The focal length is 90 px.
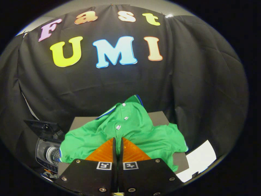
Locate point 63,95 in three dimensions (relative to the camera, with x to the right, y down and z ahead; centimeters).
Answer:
(-62.9, -3.6, 67.5)

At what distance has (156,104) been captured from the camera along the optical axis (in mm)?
1022

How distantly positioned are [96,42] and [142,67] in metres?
0.489

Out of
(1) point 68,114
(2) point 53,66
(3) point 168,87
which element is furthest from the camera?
(3) point 168,87

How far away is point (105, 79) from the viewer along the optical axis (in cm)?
75.2

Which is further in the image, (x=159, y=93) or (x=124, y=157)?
(x=159, y=93)

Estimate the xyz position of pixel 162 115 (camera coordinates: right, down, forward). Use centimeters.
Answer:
(13.6, 8.3, 35.5)

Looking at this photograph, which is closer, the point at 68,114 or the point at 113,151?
the point at 113,151

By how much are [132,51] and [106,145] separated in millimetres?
791

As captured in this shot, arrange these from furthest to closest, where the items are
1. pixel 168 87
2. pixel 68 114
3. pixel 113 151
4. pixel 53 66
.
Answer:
1. pixel 168 87
2. pixel 68 114
3. pixel 53 66
4. pixel 113 151

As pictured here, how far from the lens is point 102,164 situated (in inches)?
2.30

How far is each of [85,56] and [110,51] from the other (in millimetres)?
217

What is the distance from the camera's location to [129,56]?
2.280ft

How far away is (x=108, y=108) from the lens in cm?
88.2

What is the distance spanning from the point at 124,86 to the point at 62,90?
59.6 cm

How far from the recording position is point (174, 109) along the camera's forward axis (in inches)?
36.01

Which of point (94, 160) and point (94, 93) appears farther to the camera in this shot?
point (94, 93)

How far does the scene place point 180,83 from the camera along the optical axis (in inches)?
30.74

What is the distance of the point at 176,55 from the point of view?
0.728 metres

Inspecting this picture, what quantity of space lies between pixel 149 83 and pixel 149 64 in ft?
0.677

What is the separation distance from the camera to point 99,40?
1.886 feet

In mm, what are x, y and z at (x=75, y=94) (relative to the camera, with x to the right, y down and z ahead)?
(-512, -36, 722)

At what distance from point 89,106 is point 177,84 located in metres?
0.929
